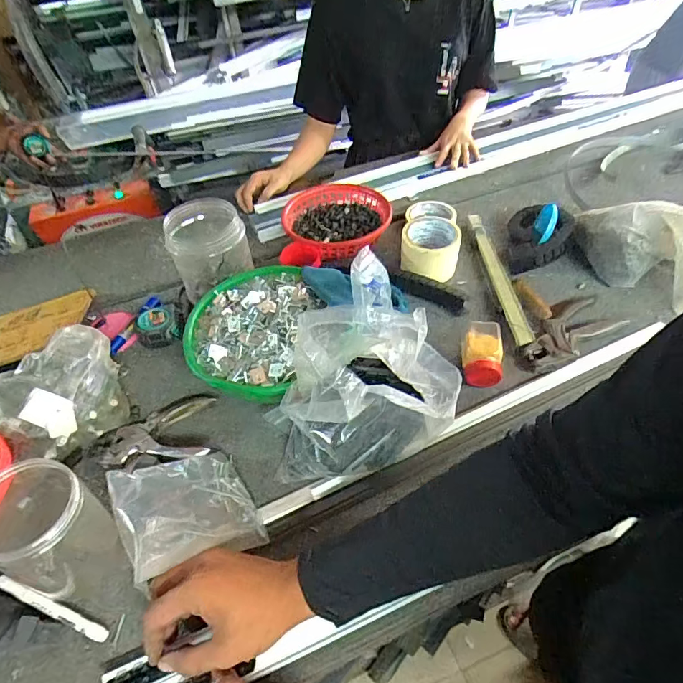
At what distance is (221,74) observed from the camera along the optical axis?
210.0 cm

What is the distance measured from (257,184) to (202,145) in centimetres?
93.6

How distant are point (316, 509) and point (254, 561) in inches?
4.10

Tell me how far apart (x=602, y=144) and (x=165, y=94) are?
1.87m

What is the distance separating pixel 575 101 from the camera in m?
2.17

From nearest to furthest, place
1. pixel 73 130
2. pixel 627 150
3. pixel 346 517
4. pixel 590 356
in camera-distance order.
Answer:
pixel 346 517
pixel 590 356
pixel 627 150
pixel 73 130

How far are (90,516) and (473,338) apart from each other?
1.689 ft

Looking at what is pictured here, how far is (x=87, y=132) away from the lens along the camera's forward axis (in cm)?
181.9

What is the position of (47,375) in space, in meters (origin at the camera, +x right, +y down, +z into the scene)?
(-0.365, 0.042, 0.559)

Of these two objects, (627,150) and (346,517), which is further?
(627,150)

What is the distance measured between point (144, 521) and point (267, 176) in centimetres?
78.2

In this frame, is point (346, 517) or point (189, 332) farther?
point (189, 332)

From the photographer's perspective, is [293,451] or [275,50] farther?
[275,50]

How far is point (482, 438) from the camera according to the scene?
0.58m

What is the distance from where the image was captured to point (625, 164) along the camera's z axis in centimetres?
101.2

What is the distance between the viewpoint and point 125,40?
2.17 metres

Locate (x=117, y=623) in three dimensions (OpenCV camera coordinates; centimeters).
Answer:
(-23.3, 29.3, 46.8)

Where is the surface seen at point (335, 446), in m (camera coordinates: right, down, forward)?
(-0.007, 0.118, 0.505)

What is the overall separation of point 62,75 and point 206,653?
221.8 cm

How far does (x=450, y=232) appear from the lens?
0.79 meters

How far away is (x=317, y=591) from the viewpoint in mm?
401

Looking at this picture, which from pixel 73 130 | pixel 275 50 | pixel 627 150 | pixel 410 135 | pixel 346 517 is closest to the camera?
pixel 346 517

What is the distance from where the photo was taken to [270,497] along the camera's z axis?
0.54m
